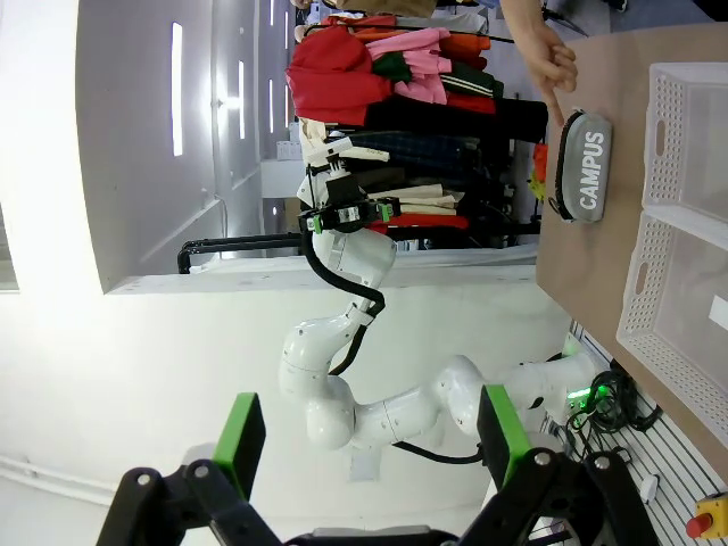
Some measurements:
<question>Camera-wise, the spot at <266, 331> or the spot at <588, 278>, which is closer?</question>
<answer>That's the spot at <588, 278>.</answer>
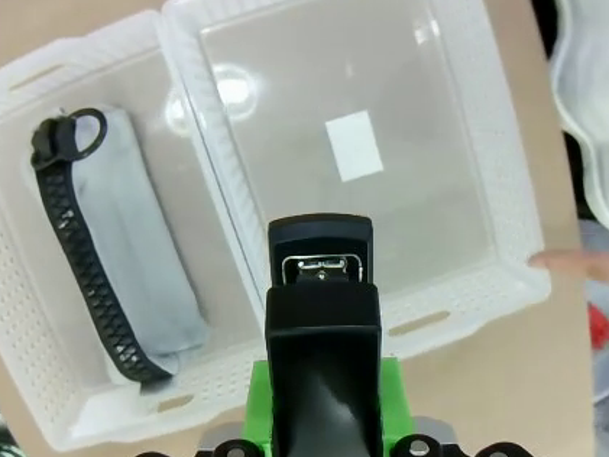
<question>Camera-wise, the stapler located at <323, 394> or the pouch located at <133, 250>, which is closer?</question>
<answer>That's the stapler.</answer>
